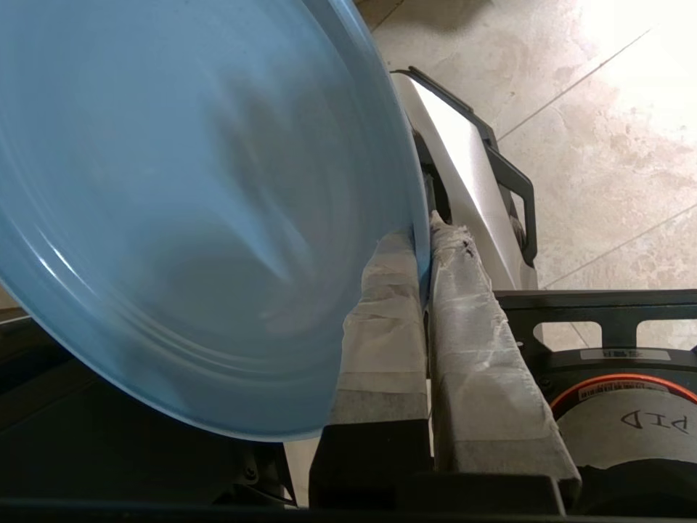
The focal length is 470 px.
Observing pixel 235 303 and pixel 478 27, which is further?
pixel 478 27

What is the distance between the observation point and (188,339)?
221mm

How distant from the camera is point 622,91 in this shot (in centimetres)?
82.6

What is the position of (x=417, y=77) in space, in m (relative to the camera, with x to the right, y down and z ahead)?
(0.109, -0.288, 0.725)

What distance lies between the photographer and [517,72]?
0.88 metres

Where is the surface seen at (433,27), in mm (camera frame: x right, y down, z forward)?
(166, -453, 894)

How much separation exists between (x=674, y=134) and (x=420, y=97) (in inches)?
19.90

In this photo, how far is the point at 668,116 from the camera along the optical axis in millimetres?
815

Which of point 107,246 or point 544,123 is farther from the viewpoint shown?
point 544,123

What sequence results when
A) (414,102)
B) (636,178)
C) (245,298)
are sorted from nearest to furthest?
1. (245,298)
2. (414,102)
3. (636,178)

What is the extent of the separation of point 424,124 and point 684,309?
567mm

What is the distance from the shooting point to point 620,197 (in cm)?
89.5

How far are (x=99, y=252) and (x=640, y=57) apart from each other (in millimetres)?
933

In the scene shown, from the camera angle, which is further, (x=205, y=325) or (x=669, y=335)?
(x=669, y=335)

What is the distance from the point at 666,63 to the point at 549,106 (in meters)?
0.20

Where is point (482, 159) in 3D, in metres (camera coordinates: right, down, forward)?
(0.218, -0.166, 0.745)

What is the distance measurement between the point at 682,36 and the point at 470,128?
426 mm

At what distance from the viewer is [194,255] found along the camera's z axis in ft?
0.70

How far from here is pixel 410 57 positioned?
36.65 inches

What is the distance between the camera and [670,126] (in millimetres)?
820

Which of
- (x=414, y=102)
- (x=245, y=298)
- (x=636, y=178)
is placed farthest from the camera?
(x=636, y=178)

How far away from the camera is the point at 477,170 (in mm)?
741

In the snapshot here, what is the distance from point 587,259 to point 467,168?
1.372ft
